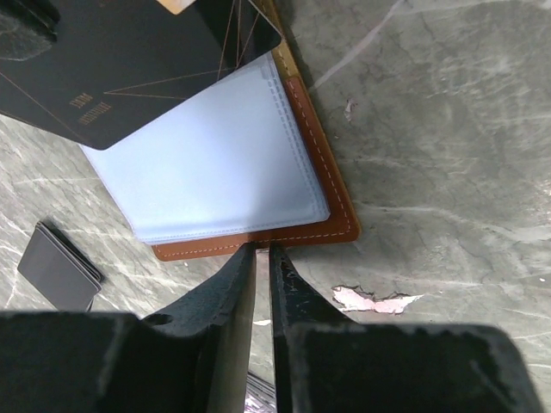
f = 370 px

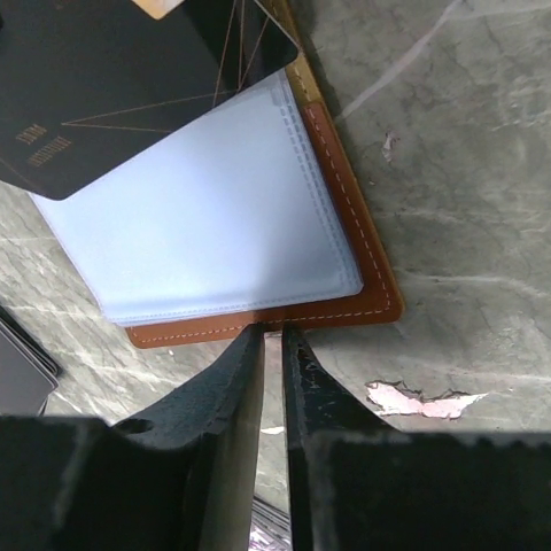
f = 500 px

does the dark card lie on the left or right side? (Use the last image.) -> left
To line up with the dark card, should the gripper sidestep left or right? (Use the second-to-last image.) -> left
